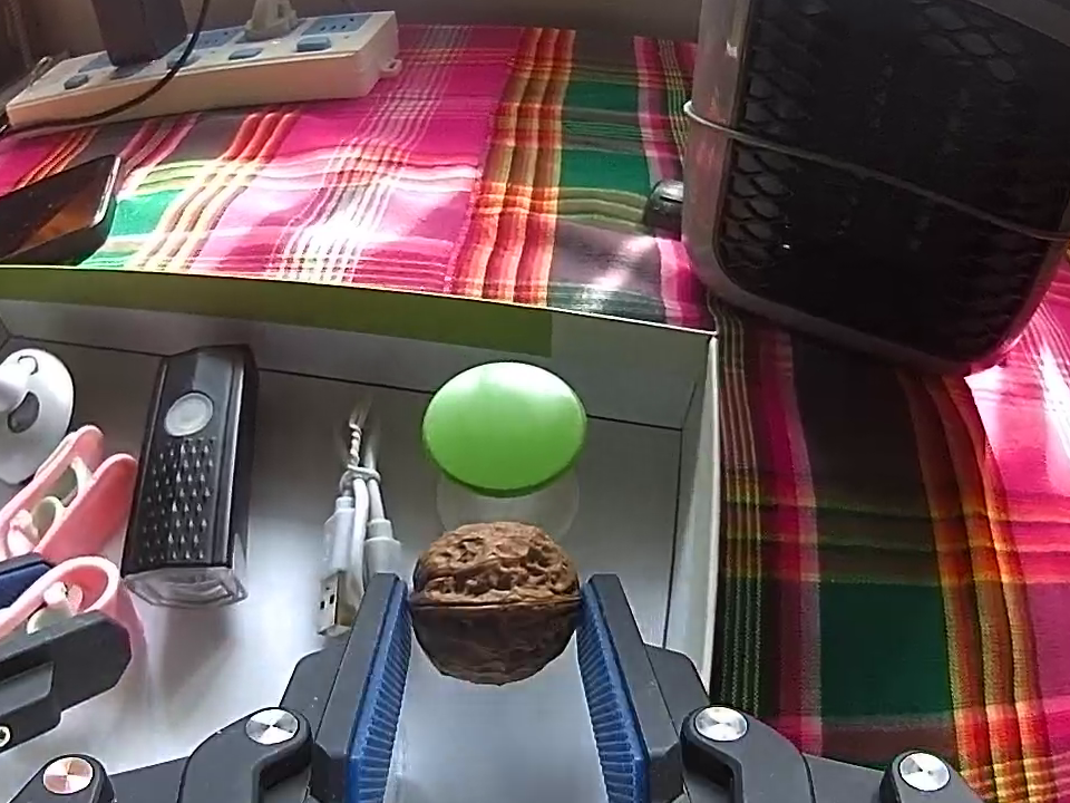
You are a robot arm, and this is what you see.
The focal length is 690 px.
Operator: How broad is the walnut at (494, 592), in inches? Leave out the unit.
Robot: 1.1
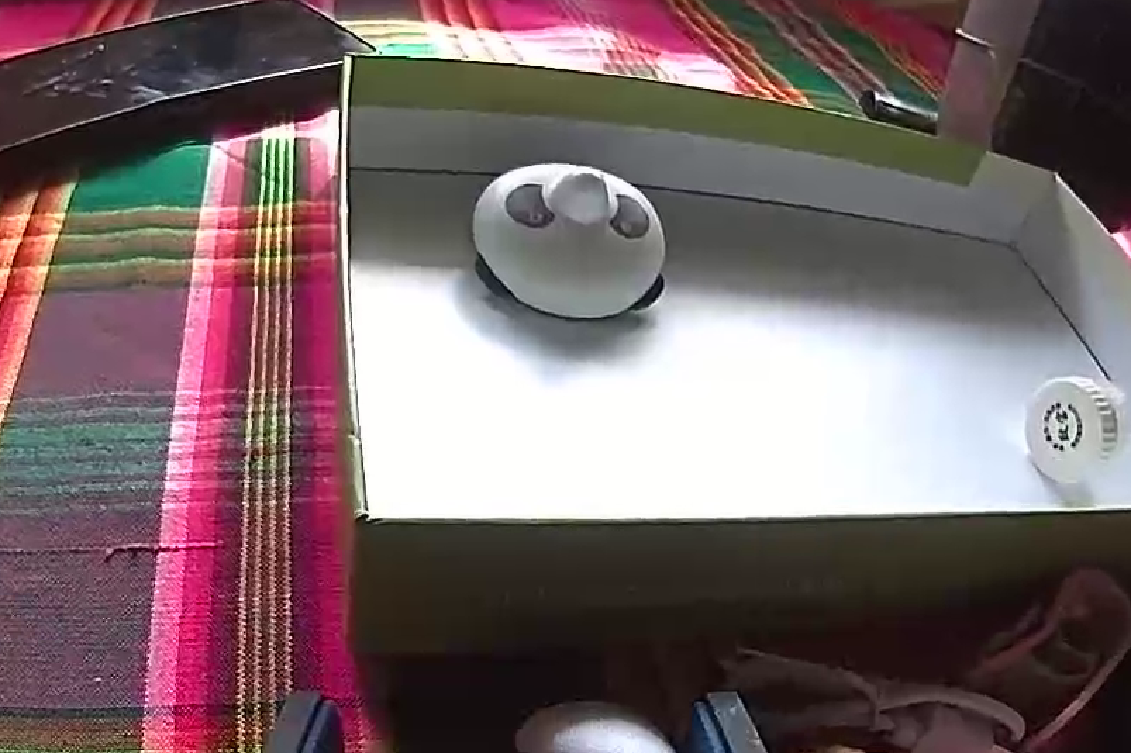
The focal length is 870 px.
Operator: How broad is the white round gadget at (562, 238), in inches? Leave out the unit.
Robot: 1.7
